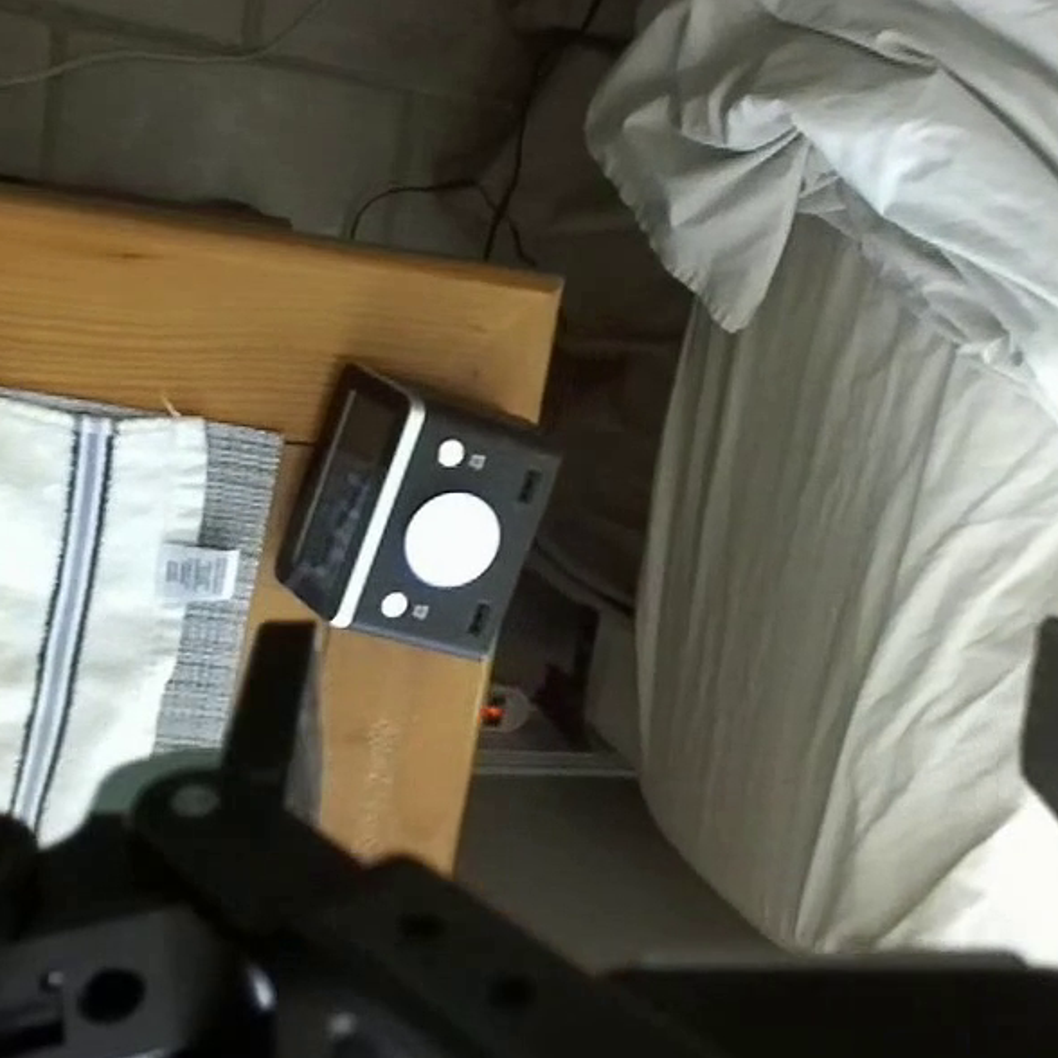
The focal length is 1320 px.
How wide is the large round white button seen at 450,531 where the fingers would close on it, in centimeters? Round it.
Probably around 4 centimeters.

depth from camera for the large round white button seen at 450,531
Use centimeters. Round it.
It's roughly 53 centimeters from the lens.

